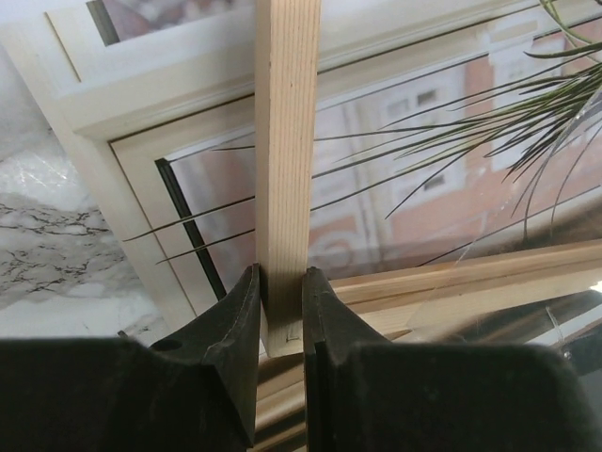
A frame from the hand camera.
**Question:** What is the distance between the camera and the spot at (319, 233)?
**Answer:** 0.174 meters

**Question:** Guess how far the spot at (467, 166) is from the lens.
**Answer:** 0.187 meters

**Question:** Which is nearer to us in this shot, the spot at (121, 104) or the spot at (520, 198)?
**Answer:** the spot at (121, 104)

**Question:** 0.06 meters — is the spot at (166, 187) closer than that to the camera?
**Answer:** no

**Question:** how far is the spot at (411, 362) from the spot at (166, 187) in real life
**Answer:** 0.133 meters

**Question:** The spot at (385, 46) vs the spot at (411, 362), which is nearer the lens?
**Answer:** the spot at (411, 362)

